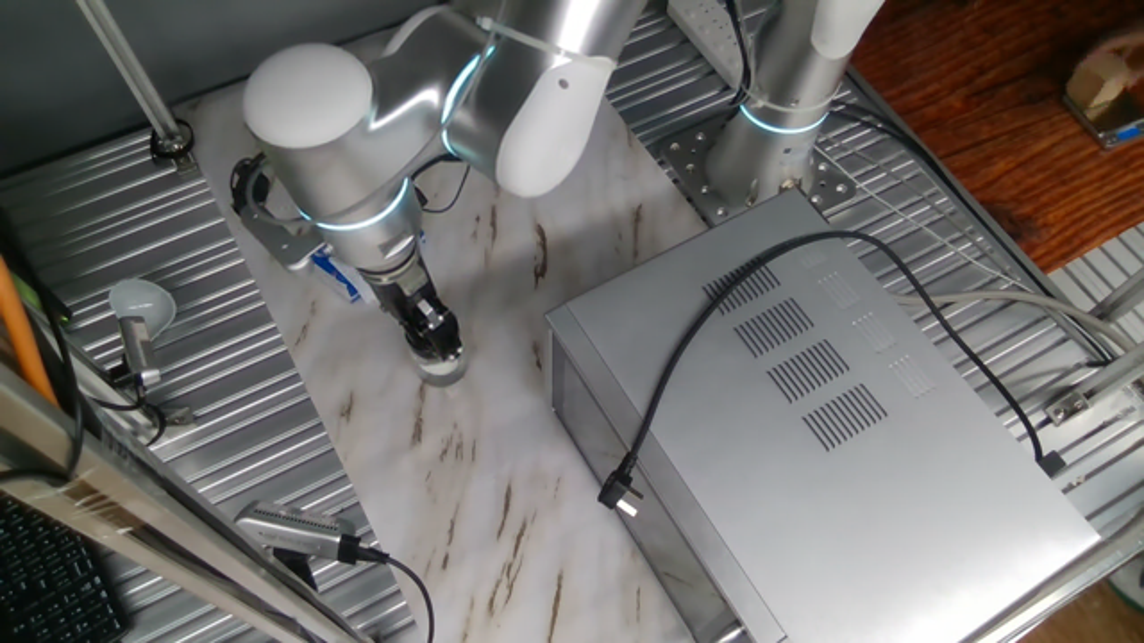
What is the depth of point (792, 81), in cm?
100.4
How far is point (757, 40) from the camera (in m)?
1.023
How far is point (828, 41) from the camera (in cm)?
93.9
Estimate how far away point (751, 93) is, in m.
1.062
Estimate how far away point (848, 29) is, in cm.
92.8
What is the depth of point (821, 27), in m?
0.916
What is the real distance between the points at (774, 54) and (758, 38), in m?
0.041
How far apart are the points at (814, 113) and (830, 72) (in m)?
0.072
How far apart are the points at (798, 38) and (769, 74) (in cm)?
6.9
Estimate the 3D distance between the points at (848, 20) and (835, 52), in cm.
5.8
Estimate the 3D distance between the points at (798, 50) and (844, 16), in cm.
7.6
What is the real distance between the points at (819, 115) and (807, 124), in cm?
1.9
